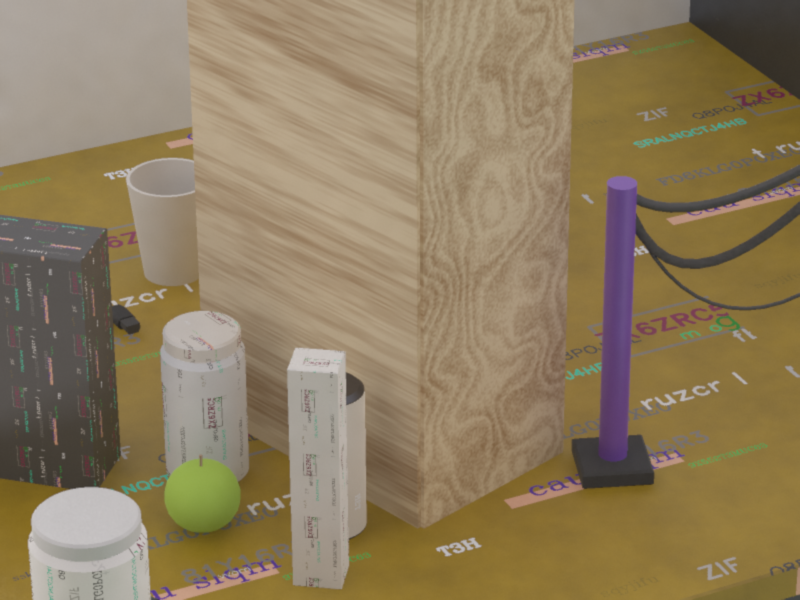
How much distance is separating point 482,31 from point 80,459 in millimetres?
505

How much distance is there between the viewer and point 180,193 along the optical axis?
2.772 metres

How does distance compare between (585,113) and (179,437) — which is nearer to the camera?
(179,437)

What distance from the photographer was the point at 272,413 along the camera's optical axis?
2490 millimetres

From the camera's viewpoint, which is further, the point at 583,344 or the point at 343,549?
the point at 583,344

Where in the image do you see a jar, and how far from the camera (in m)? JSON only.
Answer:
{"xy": [204, 391], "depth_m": 2.393}

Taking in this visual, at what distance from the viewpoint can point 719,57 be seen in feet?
10.461

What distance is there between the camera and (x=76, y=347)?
7.812ft

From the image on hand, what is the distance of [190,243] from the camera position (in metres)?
2.732

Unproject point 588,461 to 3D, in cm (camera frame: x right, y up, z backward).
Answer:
(15.6, -13.3, -245.7)

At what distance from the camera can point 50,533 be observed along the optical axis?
2123 millimetres

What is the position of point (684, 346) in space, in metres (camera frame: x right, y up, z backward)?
(0.253, -0.041, -2.651)

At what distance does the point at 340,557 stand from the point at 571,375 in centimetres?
38.2

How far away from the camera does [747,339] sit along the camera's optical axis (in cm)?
266.1

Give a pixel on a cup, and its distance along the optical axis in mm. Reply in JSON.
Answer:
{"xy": [165, 219], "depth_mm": 2709}

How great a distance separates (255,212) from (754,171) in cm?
72.0

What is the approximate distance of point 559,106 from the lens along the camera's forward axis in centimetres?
233.0

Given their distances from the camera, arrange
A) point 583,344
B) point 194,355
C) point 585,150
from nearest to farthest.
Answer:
point 194,355
point 583,344
point 585,150

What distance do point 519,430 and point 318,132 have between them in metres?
0.316
